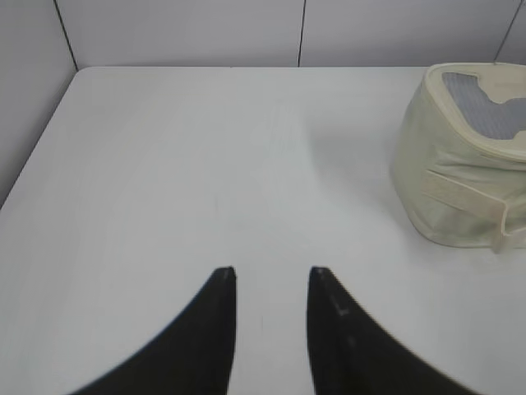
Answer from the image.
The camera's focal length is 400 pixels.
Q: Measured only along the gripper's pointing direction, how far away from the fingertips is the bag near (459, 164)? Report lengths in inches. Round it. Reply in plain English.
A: Along the gripper's pointing direction, the bag near (459, 164) lies ahead of the fingertips by 9 inches.
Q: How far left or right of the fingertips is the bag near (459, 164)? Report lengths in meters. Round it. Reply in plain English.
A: Centering the tool tip on the bag near (459, 164) calls for a sideways translation of 0.16 meters right.
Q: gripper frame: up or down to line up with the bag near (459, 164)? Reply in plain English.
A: In the tool frame, pointing straight at the bag near (459, 164) requires the gripper to move down.
